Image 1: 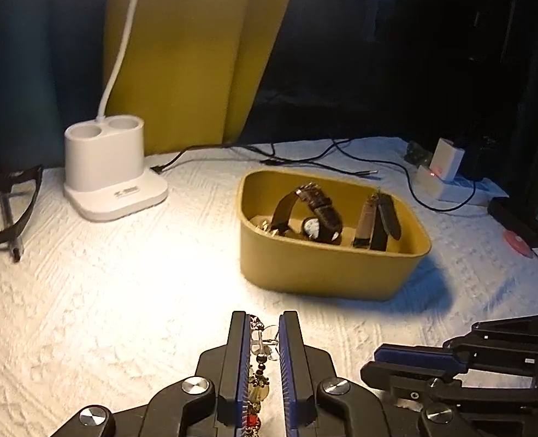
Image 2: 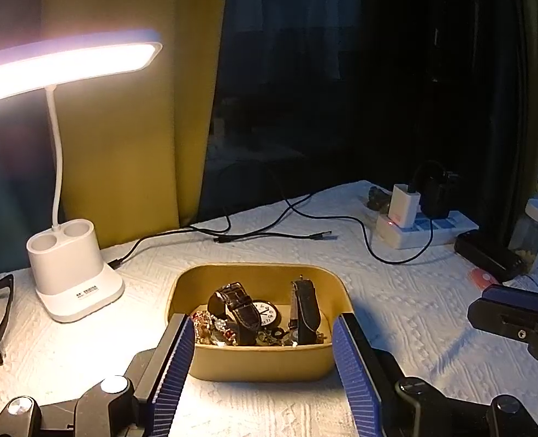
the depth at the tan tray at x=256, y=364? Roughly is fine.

25cm

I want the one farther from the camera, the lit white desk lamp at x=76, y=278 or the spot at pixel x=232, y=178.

the spot at pixel x=232, y=178

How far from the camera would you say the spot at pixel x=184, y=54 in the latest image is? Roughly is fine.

37cm

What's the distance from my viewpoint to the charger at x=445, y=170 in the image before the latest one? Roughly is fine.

47cm

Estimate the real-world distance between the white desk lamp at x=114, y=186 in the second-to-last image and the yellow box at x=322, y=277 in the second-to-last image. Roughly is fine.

23cm

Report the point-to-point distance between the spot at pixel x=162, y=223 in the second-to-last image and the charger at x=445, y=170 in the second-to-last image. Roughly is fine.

42cm

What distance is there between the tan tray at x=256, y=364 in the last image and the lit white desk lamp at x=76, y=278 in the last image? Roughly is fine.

24cm

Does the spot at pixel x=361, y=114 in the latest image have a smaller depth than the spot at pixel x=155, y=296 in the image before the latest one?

no

